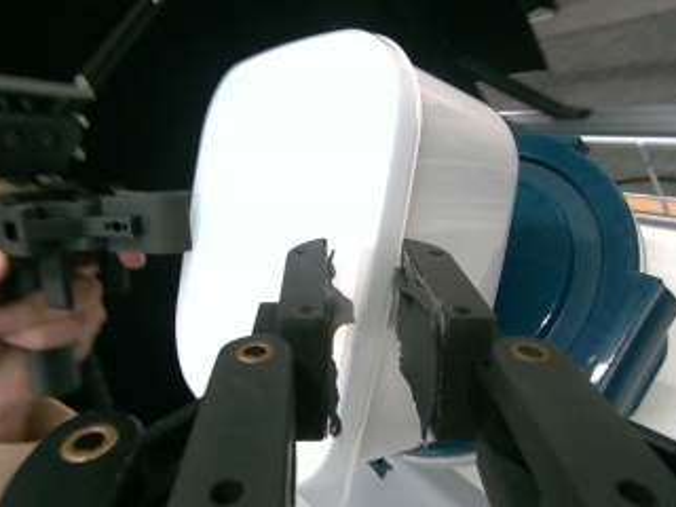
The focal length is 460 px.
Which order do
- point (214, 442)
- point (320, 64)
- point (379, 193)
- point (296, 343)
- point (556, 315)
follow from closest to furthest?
1. point (214, 442)
2. point (296, 343)
3. point (379, 193)
4. point (320, 64)
5. point (556, 315)

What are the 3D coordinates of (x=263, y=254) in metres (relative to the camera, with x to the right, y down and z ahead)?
(-0.027, 0.000, 0.166)

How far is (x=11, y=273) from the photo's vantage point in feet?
0.639

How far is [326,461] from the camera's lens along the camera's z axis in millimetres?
110

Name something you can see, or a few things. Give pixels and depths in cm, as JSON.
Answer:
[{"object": "white container", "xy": [303, 180], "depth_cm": 14.4}, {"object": "blue lid", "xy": [565, 286], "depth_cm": 16.4}]

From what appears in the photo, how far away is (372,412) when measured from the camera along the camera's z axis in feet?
0.390

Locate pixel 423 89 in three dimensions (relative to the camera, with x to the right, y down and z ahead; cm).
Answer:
(2.1, -4.1, 11.4)

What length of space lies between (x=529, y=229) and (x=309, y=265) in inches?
4.83

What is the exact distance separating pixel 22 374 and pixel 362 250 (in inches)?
7.97

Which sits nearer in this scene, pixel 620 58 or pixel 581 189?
pixel 581 189

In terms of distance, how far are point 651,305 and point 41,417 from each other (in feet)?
0.993

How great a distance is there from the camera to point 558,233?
6.86 inches

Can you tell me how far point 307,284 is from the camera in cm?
8.5

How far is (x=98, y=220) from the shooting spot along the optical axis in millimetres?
182

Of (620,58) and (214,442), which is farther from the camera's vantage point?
(620,58)

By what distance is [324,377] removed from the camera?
2.89 inches

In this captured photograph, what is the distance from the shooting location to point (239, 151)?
176 millimetres
